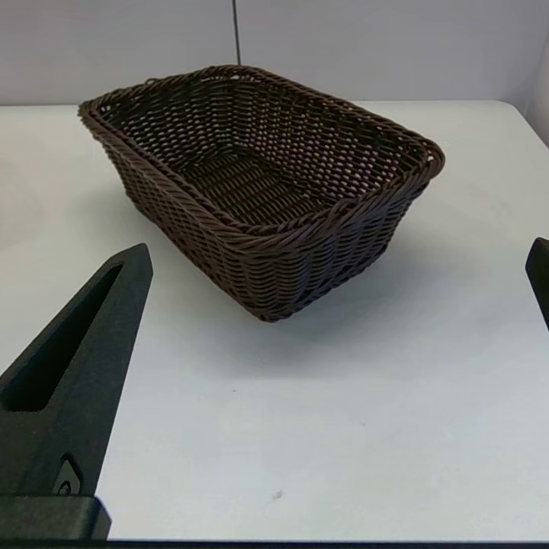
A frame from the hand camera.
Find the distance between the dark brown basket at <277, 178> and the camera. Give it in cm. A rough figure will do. Somewhere near 53cm.
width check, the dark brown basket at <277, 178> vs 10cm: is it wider Yep.
